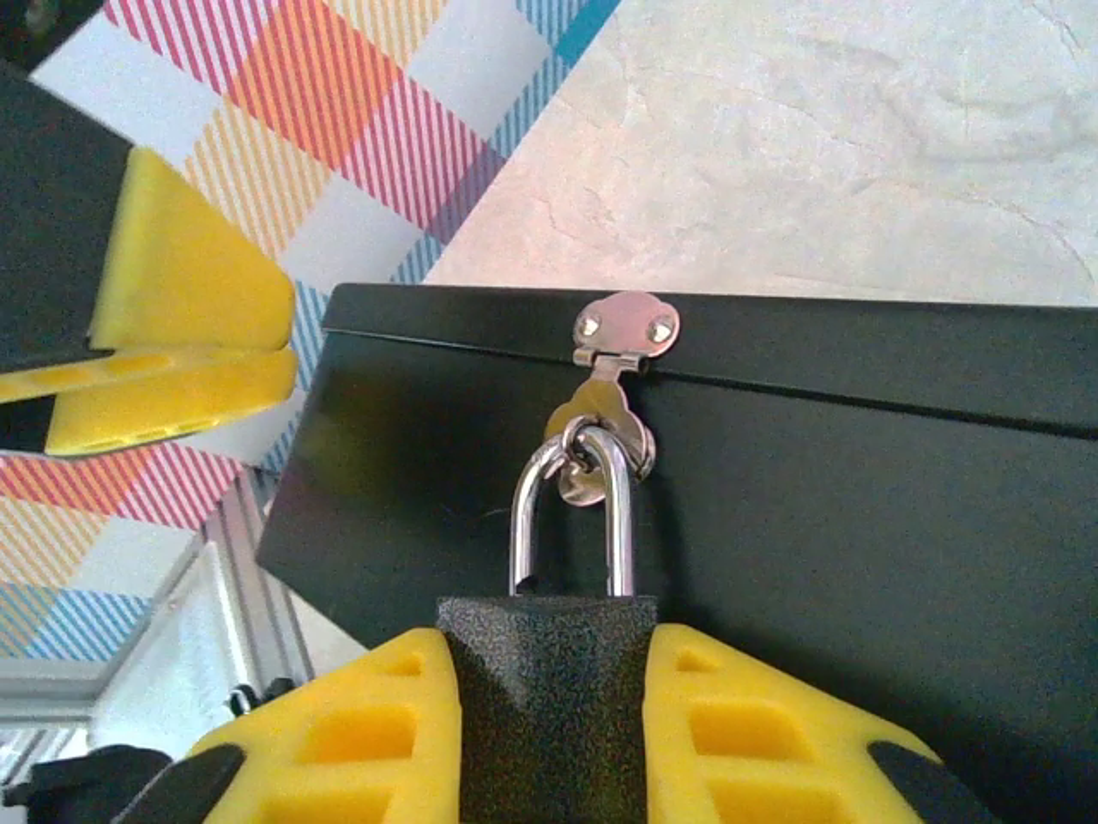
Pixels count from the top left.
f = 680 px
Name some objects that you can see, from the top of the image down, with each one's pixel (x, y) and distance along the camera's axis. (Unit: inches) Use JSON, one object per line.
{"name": "colorful checkered cloth", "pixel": [347, 139], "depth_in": 19.2}
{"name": "black box", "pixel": [891, 508], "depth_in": 3.2}

